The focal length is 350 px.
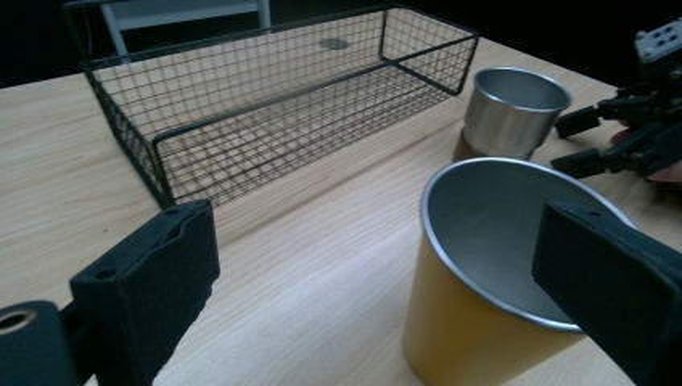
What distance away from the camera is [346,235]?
269 millimetres

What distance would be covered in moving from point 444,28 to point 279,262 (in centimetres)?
61.1

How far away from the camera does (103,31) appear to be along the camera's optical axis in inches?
65.80

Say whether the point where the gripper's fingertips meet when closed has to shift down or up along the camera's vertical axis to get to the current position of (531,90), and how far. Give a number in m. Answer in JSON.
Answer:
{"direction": "up", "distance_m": 0.098}

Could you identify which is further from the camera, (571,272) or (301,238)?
(301,238)

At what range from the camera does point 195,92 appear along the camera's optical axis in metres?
0.414

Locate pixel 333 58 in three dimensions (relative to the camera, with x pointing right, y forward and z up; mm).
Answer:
(-8, 512, 197)

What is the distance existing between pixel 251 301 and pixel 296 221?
2.91 inches

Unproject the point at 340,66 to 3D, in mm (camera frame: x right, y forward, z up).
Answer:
(1, 495, 179)

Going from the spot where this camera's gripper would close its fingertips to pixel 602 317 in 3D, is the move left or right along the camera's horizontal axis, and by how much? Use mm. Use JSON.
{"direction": "right", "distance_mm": 43}

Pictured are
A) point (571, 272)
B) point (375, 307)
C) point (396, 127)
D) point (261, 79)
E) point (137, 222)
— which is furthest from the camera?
point (261, 79)

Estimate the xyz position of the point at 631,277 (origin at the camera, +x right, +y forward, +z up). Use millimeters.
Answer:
(54, 63, -16)

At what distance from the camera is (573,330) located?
0.105 m

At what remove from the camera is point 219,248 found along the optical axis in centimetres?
25.2

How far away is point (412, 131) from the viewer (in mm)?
382

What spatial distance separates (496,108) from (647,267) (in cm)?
24.0

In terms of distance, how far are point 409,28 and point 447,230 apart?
56.7cm

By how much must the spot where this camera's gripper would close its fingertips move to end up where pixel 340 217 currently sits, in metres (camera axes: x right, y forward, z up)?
(-0.010, 0.170, -0.014)

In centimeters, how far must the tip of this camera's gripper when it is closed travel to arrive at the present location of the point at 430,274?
4.1

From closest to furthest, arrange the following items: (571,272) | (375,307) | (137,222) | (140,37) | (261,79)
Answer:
(571,272) < (375,307) < (137,222) < (261,79) < (140,37)

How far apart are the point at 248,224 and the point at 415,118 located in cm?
23.5

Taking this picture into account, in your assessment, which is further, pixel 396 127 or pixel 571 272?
pixel 396 127

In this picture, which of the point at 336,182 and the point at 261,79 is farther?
the point at 261,79

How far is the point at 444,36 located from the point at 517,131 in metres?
0.423

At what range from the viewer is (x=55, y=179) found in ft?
0.954

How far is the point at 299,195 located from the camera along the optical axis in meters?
0.297

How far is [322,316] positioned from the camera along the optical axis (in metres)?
0.221
